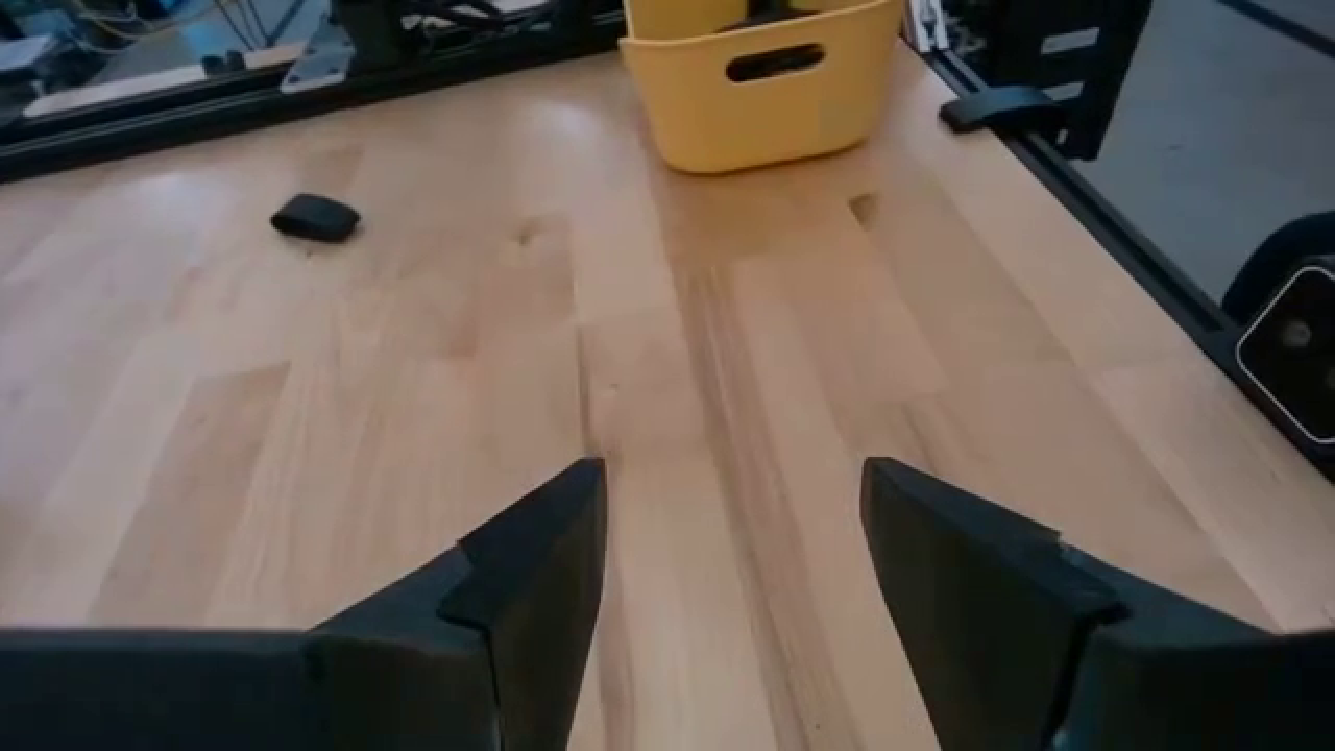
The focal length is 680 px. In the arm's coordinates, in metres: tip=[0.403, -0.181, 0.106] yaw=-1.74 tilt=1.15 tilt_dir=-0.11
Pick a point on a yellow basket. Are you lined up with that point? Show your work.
Yellow basket: pixel (731, 124)
Spot straight below the gripper: (759, 730)
Offset right in the image ≈ 0.011 m, ignoring height (the point only appears left of the landing spot because of the viewpoint)
Offset up in the image ≈ 0.271 m
Image right, in the arm's axes = (cos(yaw), sin(yaw)) = (cos(-1.74), sin(-1.74)) = (-0.168, -0.986)
Image up, in the arm's axes = (-sin(yaw), cos(yaw)) = (0.986, -0.168)
Move = offset right × image right + offset up × image up = 0.011 × (-0.168, -0.986) + 0.271 × (0.986, -0.168) = (0.265, -0.056) m
Goal = tip + move = (0.403, -0.181) + (0.265, -0.056) = (0.668, -0.237) m
Length of the move = √(0.265² + (-0.056)²) = 0.271 m
Lined up (within 0.02 m)? 0.271 ≥ 0.02, so no
